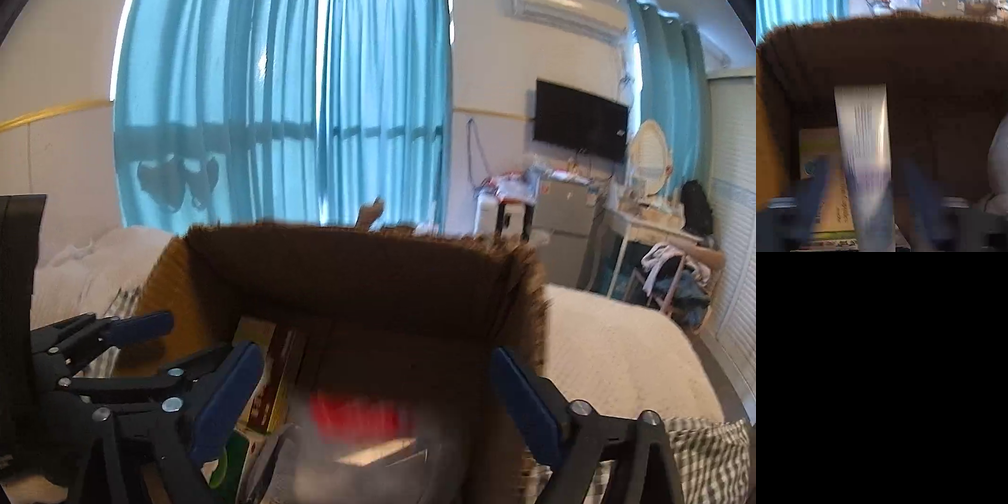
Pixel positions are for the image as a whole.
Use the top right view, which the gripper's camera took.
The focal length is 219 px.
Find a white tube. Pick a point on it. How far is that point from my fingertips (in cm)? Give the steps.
Where the fingertips would meet: at (869, 158), depth ≈ 13.1 cm
White tube: at (865, 146), depth ≈ 9.8 cm
Forward = object depth − fingertip depth = 9.8 − 13.1 = -3.3 cm
Right of the fingertips ≈ -0.2 cm
Down from the fingertips ≈ -1.5 cm
Distance = √(forward² + right² + down²) = √((-3.3)² + (-0.2)² + (-1.5)²) = 3.6 cm
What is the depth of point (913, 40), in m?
0.154
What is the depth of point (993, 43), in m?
0.154
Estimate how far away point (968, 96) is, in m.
0.230
